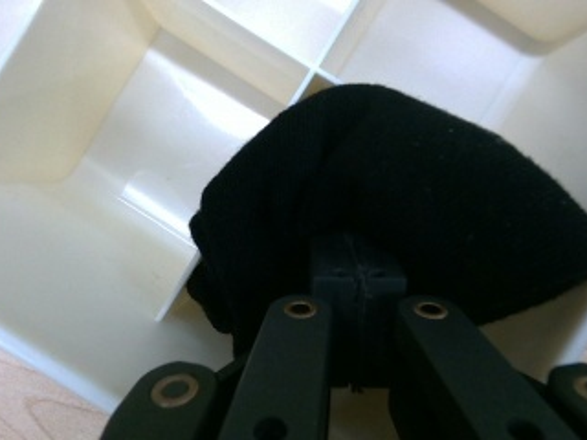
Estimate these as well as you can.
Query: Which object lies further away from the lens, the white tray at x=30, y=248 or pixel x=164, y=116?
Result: Pixel x=164, y=116 is further away.
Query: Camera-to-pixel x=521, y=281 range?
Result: Estimated at 2.7 inches.
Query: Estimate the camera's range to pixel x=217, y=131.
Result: Looks like 5.2 inches.
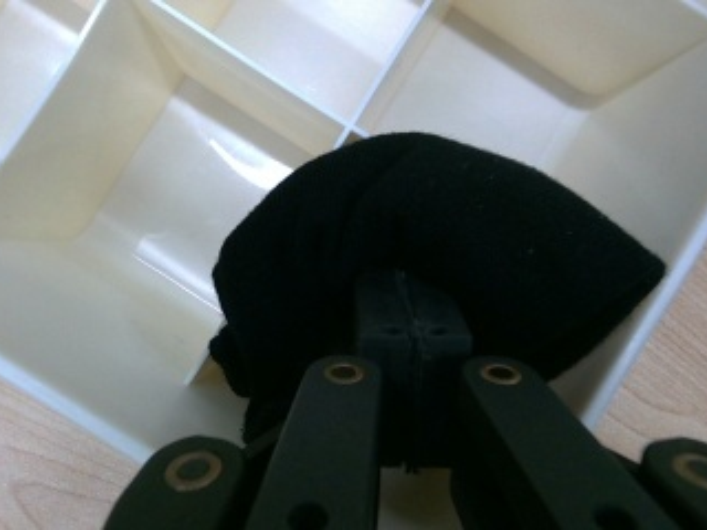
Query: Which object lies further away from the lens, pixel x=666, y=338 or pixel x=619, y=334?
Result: Pixel x=666, y=338 is further away.
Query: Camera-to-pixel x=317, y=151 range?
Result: Estimated at 5.5 inches.
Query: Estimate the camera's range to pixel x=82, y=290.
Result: Looks like 4.6 inches.
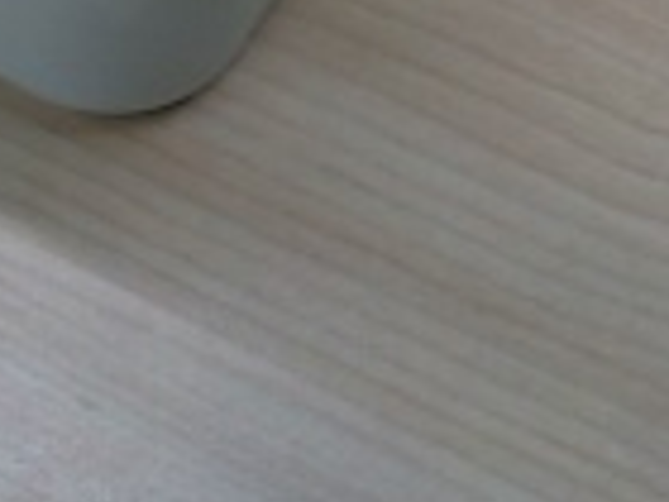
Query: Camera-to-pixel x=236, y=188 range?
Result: Estimated at 6.9 inches.
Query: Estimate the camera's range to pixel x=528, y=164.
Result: Looks like 7.4 inches.
